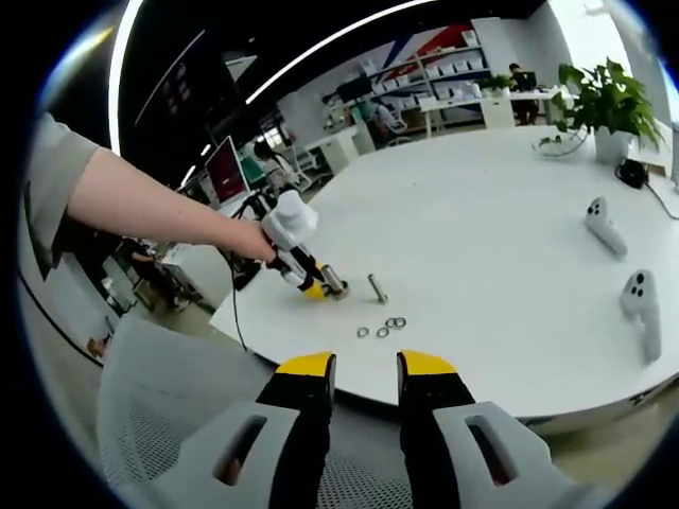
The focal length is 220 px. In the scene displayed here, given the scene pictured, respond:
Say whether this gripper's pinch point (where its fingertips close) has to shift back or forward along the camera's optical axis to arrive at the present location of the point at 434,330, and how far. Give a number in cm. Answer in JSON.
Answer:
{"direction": "forward", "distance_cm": 15.3}

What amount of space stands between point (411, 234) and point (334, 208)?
377 millimetres

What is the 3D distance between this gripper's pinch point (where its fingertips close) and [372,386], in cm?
16.9

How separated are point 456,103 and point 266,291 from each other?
3.026 meters

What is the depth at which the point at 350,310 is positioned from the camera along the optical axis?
14.76 inches

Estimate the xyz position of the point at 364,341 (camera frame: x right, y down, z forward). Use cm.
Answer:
(1.0, 12.8, 31.4)

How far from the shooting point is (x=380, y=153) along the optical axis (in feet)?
3.805

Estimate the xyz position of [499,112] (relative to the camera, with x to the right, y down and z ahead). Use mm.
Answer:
(1744, -1750, 1938)

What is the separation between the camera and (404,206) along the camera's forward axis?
57.5 centimetres

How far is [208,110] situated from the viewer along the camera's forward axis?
3.154 metres

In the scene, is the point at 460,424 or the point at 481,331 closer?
the point at 460,424

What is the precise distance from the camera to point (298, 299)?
45.7 centimetres

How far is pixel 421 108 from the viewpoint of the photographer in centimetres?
232.9

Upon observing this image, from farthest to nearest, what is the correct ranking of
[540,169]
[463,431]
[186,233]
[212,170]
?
[212,170] → [540,169] → [186,233] → [463,431]

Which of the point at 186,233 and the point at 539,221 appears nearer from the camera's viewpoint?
the point at 186,233

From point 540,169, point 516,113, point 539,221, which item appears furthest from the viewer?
point 516,113

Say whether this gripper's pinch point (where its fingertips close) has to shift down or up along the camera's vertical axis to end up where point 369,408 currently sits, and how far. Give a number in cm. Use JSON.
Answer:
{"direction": "down", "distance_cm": 13.9}

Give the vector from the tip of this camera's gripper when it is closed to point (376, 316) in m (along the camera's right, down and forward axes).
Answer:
(0.018, 0.041, 0.214)

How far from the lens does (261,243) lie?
0.335m

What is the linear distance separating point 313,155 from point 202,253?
8.897ft

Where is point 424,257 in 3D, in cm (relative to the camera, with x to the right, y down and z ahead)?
(12.3, 0.4, 39.8)

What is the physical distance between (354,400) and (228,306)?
48.5 cm

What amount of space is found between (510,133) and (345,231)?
0.895 metres

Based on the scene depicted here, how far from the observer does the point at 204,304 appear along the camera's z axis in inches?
97.69

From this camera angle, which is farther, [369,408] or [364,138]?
[364,138]

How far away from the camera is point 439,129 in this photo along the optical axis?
4.121 metres

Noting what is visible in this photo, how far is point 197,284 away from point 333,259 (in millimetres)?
2004
